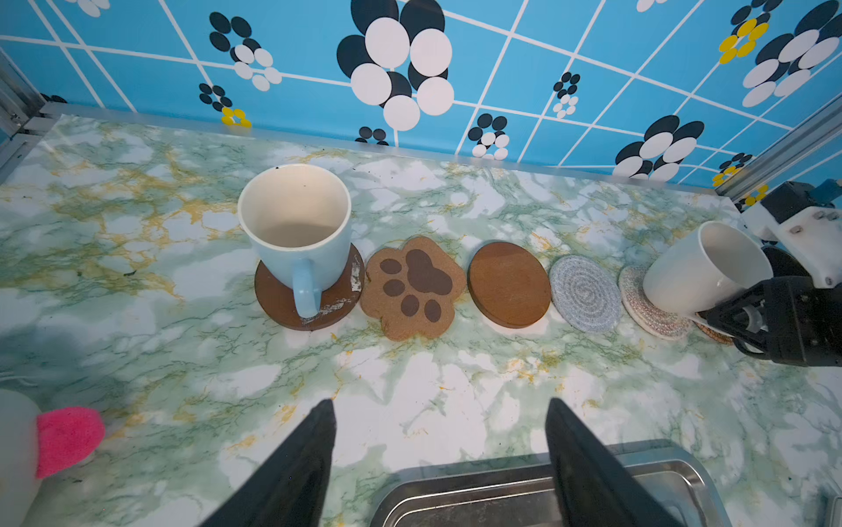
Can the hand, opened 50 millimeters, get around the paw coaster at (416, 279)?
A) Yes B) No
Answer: B
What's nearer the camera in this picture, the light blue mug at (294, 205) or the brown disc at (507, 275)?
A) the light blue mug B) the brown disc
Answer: A
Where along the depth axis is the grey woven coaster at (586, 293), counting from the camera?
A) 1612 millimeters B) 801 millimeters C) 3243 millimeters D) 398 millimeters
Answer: D
